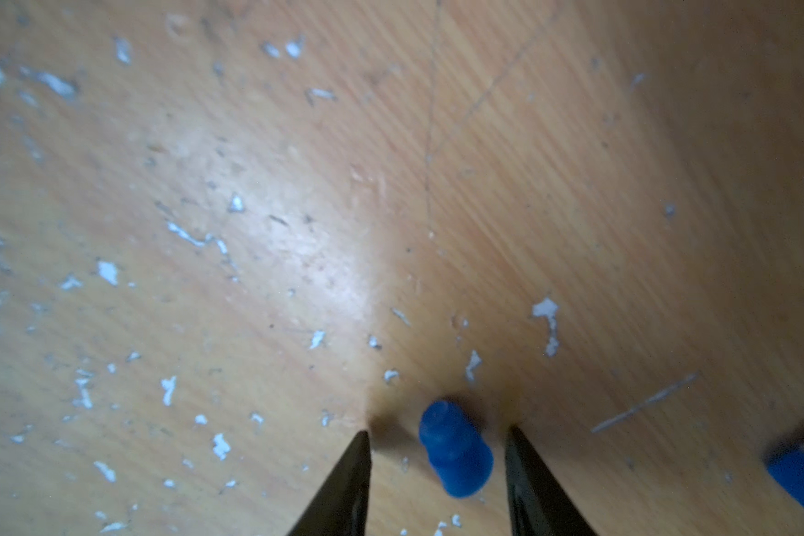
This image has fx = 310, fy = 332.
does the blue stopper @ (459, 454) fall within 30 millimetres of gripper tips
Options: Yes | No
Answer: Yes
